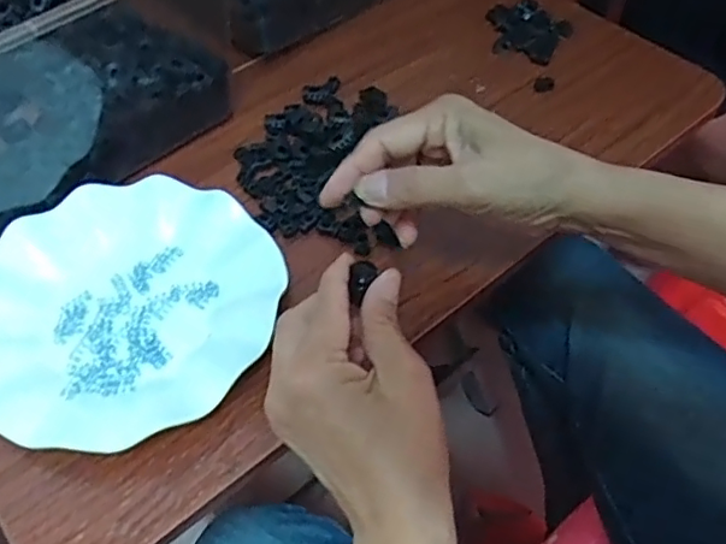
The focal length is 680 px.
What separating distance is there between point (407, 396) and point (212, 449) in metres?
0.127

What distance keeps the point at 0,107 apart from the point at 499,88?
382 millimetres

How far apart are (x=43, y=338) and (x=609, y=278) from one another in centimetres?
44.0

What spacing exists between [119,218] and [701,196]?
34.9cm

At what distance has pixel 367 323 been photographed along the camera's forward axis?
33.0cm

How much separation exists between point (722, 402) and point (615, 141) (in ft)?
0.697

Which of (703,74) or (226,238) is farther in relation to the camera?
(703,74)

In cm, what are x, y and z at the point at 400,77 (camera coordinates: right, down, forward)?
(3.0, -15.6, 54.3)

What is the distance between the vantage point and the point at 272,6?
1.751 feet

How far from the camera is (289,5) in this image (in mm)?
545

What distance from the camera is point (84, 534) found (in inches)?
13.31

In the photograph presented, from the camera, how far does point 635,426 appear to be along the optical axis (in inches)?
19.95

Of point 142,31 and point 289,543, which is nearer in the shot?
point 289,543

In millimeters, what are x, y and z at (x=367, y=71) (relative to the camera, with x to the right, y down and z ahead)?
(4, -166, 563)

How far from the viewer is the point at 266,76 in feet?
1.791

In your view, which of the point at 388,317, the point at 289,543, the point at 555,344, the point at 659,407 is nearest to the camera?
the point at 388,317

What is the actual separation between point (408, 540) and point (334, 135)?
0.951ft

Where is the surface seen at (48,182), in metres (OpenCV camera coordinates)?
(-0.206, -0.059, 0.441)

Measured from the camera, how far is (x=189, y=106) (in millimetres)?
476

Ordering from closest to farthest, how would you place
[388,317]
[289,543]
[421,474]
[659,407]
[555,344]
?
[421,474] < [388,317] < [289,543] < [659,407] < [555,344]

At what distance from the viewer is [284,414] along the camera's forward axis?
0.976 feet

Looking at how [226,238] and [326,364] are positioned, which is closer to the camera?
[326,364]

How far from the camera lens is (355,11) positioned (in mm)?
591
